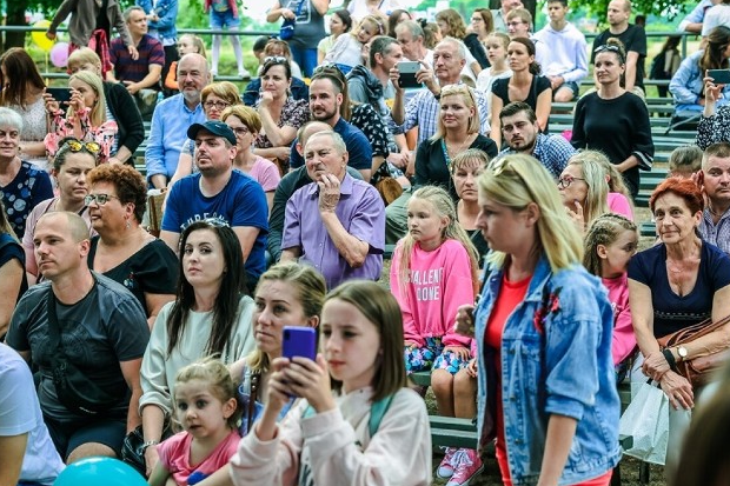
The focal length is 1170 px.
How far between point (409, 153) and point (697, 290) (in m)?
4.30

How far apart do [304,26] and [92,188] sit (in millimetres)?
8185

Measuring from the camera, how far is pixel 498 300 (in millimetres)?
3441

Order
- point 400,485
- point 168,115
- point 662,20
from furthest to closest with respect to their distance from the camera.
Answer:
1. point 662,20
2. point 168,115
3. point 400,485

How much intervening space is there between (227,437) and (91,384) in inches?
46.5

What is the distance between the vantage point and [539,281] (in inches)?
128

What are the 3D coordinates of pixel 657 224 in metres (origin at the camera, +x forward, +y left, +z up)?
(5.25, -1.32, 0.09)

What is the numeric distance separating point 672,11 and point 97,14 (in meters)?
12.5

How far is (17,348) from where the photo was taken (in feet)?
17.4

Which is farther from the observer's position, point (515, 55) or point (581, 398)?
point (515, 55)

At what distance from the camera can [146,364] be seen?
4.93 metres

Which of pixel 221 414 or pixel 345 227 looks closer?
pixel 221 414

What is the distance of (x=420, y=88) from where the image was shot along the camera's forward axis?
953 centimetres

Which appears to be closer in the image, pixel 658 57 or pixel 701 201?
pixel 701 201

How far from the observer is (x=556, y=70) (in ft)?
40.5

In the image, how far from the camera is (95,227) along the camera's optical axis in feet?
19.6

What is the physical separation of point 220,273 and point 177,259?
948 mm

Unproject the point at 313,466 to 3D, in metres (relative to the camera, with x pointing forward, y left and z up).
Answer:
(2.89, 0.13, -0.55)

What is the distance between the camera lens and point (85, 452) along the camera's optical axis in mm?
4867

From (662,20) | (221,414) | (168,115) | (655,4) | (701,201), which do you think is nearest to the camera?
(221,414)

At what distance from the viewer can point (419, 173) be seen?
788 centimetres

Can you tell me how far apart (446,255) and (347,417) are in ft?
9.57

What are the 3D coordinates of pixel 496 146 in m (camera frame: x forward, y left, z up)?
(7.67, -0.86, 0.63)
